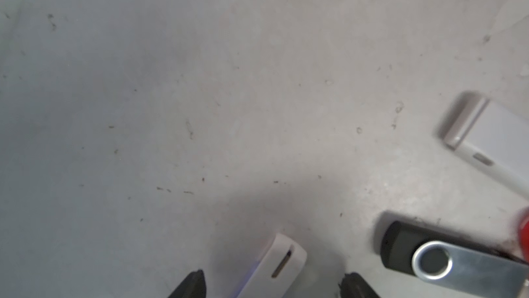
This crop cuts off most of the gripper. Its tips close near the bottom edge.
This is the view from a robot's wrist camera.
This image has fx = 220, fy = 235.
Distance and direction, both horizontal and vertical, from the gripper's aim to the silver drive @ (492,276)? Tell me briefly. Correction is 8.4 cm to the right and 1.1 cm up.
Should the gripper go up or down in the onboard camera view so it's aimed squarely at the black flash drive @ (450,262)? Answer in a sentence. It has to go up to point at the black flash drive @ (450,262).
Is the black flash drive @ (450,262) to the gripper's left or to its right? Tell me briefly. That's right.
